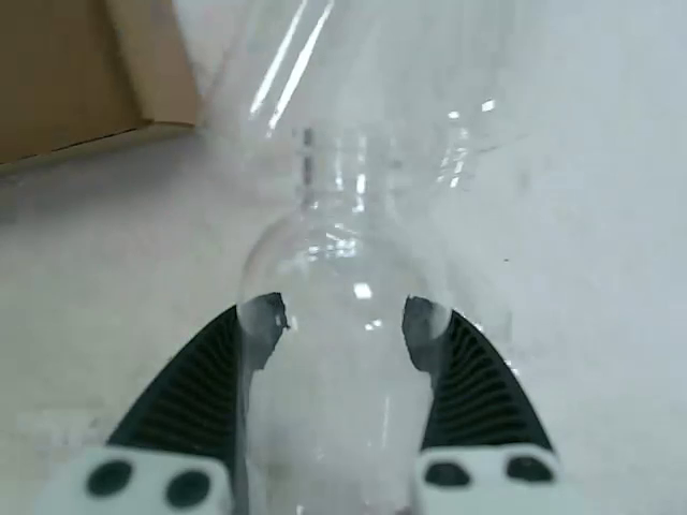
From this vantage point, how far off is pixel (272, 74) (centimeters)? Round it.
approx. 20cm
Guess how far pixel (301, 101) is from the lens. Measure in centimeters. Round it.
approx. 21cm
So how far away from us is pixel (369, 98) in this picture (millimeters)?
approx. 205mm
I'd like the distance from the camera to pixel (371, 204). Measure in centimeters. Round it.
approx. 21cm
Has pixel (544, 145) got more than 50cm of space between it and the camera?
no
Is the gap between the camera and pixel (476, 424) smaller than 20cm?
yes
